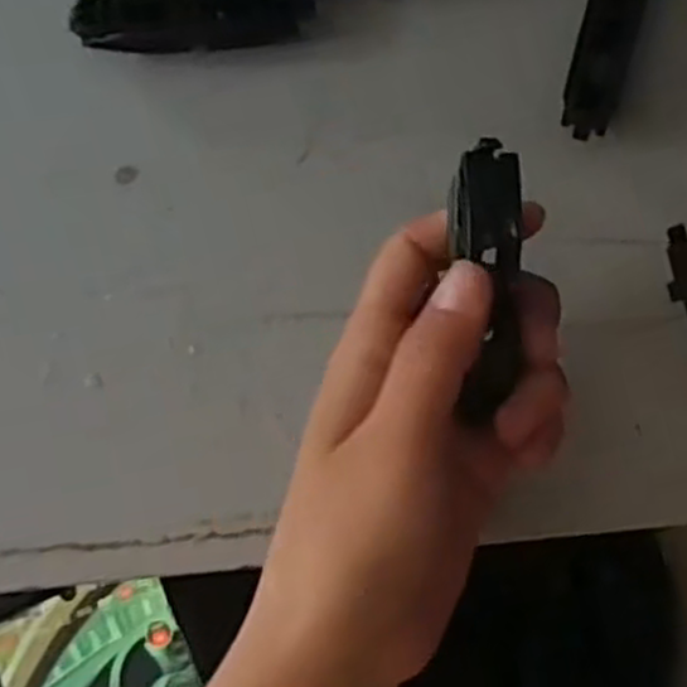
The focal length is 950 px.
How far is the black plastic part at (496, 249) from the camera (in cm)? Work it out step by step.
Endpoints: (483, 139), (487, 424)
Actual span ≈ 8.0 cm
Span in pixels = √((487 − 483)² + (424 − 139)²) = 285 px
Depth = focal length × actual span / span in pixels = 950 × 8.0 / 285 = 26.7 cm
